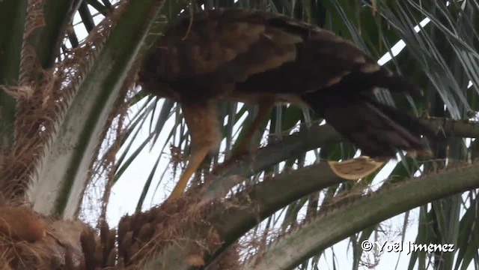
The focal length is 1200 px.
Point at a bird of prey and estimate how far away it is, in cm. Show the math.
Location: (273, 79)
Endpoints: (147, 56), (426, 128)
Apparent size = √((426 - 147)² + (128 - 56)²) = 288 px
Physical size ≈ 41.0 cm
Depth = focal length · physical size / apparent size = 1200 · 41.0 / 288 = 170.8 cm
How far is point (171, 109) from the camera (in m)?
1.952
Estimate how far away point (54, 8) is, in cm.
147.1
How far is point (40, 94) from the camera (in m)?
1.455
